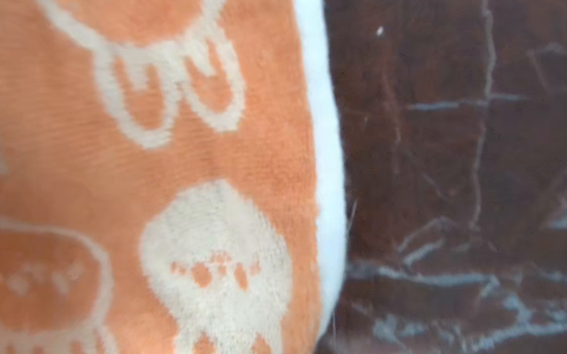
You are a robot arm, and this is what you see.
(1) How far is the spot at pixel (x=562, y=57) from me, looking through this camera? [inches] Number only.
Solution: 3.1
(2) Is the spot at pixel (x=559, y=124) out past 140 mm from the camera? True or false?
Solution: false
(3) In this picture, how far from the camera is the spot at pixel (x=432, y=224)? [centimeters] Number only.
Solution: 9.2
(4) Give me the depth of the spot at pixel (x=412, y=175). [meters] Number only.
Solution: 0.089
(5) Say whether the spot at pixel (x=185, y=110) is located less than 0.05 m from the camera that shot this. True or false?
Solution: false
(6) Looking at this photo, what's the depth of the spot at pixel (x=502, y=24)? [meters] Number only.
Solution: 0.080
